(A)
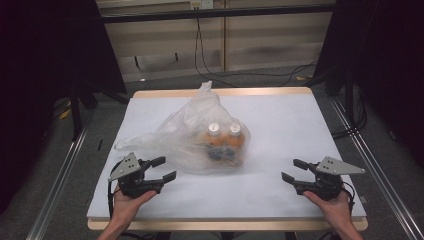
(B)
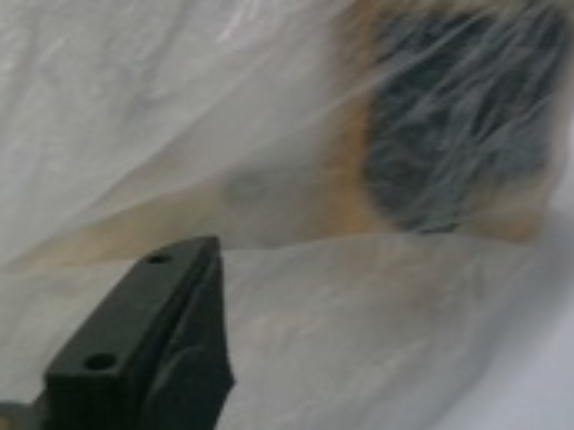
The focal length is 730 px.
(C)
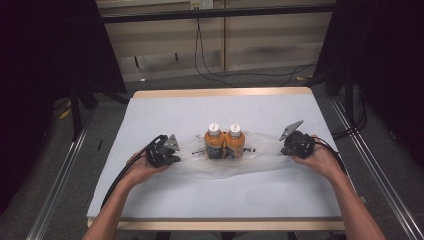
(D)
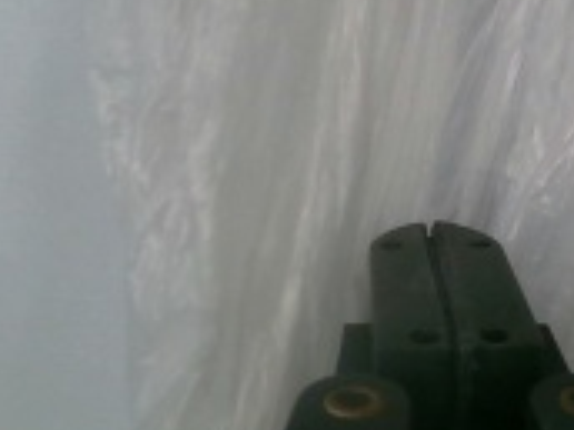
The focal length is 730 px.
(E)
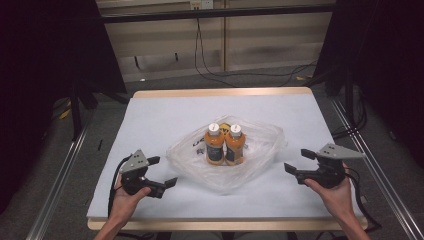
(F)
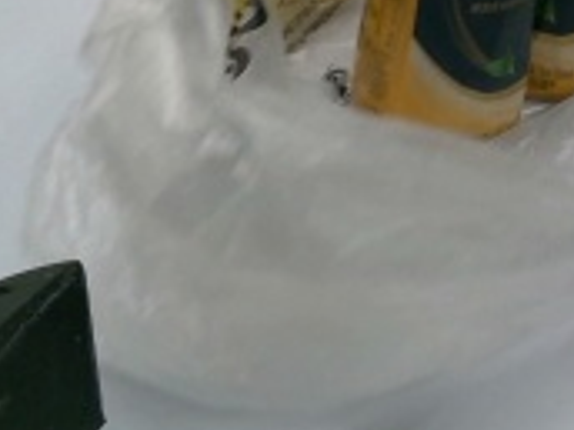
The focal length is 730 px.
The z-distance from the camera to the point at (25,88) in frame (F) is 0.285 m.
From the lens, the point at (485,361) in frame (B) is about 0.245 m away.
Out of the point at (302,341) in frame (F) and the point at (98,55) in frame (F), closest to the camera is the point at (302,341) in frame (F).
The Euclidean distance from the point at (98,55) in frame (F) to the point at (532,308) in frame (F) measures 0.191 m.
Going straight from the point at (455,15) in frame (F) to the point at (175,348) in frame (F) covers 0.122 m.
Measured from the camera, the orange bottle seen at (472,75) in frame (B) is 0.224 m away.
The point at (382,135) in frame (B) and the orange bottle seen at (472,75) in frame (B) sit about 0.035 m from each other.
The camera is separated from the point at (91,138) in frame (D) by 0.127 m.
